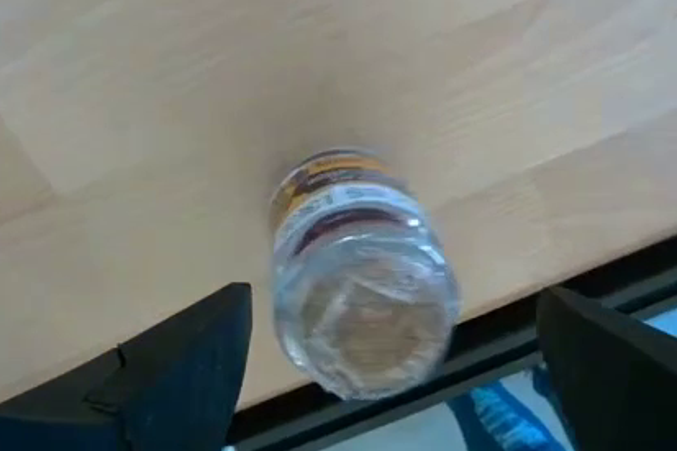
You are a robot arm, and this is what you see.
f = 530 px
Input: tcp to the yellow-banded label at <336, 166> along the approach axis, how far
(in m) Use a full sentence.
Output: For the fingertips to be even with the yellow-banded label at <336, 166>, the arm must advance 0.033m.
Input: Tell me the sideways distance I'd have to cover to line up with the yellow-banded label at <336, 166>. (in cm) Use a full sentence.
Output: Centering the tool tip on the yellow-banded label at <336, 166> calls for a sideways translation of 1.2cm to the left.
